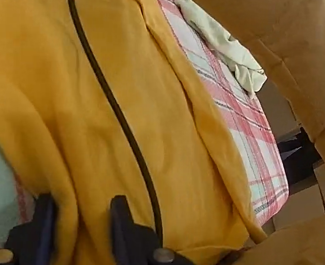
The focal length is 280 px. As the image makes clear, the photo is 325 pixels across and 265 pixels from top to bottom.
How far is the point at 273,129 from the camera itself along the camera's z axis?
1.439 m

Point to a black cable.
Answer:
(115,103)

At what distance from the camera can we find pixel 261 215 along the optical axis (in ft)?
1.212

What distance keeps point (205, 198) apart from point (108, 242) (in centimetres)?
13.4

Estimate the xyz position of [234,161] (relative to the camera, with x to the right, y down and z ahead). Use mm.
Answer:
(77, 29, 287)

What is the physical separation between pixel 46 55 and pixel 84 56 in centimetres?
3.8

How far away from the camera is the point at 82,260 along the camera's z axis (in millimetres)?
105

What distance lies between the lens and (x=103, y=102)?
16.5 cm

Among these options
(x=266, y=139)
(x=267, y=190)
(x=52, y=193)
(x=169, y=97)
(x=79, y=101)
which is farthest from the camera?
(x=266, y=139)

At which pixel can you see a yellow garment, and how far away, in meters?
(46, 41), 0.138 meters

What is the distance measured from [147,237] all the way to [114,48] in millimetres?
152

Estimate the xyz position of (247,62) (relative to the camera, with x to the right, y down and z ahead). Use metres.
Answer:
(0.209, -0.162, 0.628)

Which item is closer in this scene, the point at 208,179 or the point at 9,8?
the point at 9,8

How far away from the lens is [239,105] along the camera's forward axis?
543 millimetres

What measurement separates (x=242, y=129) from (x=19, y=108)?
393 mm

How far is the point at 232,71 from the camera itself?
63.8cm

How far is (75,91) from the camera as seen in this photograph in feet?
0.473

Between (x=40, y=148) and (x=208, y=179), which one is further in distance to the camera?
(x=208, y=179)

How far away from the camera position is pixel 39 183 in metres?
0.109
